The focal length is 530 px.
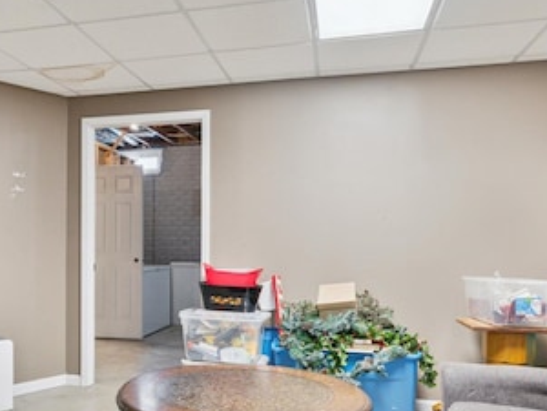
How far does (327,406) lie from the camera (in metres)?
2.29

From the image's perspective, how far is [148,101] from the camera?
14.3 feet

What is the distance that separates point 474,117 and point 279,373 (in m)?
2.38

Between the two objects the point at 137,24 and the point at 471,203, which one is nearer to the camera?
the point at 137,24

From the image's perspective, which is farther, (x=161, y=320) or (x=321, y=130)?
(x=161, y=320)

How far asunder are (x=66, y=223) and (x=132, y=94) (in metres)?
1.26

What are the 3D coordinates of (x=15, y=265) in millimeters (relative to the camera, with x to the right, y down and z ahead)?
(-2098, 488, 3980)

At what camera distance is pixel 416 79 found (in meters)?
4.13

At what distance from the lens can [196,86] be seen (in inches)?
169

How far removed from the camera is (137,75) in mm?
3909

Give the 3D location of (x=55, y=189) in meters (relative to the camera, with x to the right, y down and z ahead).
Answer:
(-1.89, -0.14, 4.31)

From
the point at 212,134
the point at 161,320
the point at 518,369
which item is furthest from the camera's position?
the point at 161,320

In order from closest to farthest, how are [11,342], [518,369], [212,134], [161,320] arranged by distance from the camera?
[518,369], [11,342], [212,134], [161,320]

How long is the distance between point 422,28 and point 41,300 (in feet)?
11.3

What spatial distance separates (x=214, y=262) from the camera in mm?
4247

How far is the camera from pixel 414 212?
13.4 feet

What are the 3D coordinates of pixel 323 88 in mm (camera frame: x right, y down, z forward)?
(351, -895, 4200)

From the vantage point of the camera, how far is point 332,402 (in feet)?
7.71

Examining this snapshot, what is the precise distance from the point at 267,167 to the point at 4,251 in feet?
7.23

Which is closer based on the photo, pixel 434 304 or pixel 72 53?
pixel 72 53

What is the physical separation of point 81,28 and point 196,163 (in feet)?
16.0

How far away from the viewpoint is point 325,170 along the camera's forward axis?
4191 mm

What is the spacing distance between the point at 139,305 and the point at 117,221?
42.3 inches
